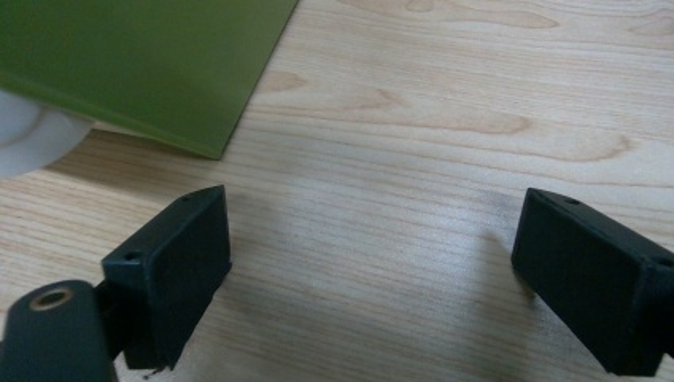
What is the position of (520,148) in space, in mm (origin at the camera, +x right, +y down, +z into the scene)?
(63, -14, 118)

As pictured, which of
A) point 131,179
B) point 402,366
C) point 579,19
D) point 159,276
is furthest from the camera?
point 579,19

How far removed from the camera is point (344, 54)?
0.458 ft

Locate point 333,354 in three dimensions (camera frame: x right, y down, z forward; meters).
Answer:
(-0.001, 0.042, 0.089)

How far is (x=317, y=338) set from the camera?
0.091 meters

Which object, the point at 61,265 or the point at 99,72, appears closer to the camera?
the point at 99,72

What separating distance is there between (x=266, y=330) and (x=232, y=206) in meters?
0.039

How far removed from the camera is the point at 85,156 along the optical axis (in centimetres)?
11.7

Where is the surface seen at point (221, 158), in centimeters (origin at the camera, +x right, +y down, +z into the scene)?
(-3.9, -1.1, 11.7)

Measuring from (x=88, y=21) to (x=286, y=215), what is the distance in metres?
0.066

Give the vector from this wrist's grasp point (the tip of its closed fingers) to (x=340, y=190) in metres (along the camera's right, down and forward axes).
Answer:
(-0.007, -0.007, -0.001)

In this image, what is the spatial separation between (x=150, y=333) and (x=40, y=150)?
0.130ft

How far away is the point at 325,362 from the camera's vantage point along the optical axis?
8.9 cm

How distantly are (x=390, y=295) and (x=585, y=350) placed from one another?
0.052 metres

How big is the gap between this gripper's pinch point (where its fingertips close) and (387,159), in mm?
19

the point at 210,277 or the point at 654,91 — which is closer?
the point at 210,277

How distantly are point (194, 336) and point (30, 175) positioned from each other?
80 millimetres

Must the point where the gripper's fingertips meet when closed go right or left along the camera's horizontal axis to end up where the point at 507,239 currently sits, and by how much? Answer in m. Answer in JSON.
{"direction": "right", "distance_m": 0.043}

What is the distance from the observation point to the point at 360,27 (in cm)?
14.7

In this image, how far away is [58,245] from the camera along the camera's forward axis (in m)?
0.102

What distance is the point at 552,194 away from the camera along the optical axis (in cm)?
8.2

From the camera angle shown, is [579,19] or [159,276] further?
[579,19]

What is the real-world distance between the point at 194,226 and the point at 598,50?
16.4 cm

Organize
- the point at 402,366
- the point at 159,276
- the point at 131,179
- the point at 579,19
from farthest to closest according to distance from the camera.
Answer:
1. the point at 579,19
2. the point at 131,179
3. the point at 402,366
4. the point at 159,276

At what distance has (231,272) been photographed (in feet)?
0.326

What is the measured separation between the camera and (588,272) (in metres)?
0.067

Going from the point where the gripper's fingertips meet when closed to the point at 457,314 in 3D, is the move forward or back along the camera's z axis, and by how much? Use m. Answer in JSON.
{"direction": "back", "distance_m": 0.019}
